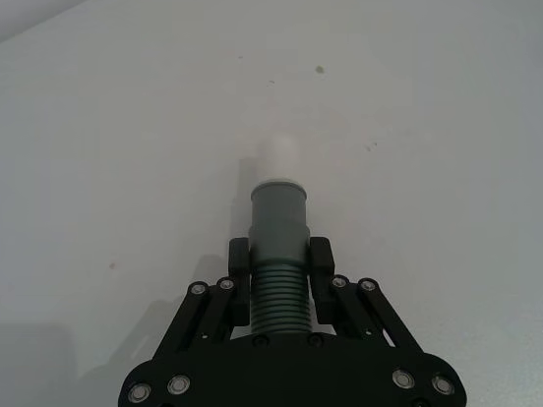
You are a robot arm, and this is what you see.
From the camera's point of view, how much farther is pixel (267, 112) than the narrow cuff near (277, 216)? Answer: By about 63 mm.
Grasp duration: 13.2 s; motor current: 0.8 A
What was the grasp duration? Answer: 13.2 s
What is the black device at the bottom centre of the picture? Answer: It is a gripper with two jaws.
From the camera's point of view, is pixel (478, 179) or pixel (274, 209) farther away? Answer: It's pixel (478, 179).
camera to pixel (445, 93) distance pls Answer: I'd say 246 mm.
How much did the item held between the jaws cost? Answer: Can't tell from the photo.
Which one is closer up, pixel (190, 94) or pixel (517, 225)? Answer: That would be pixel (517, 225).
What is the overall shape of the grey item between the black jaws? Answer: It is a long cylinder.
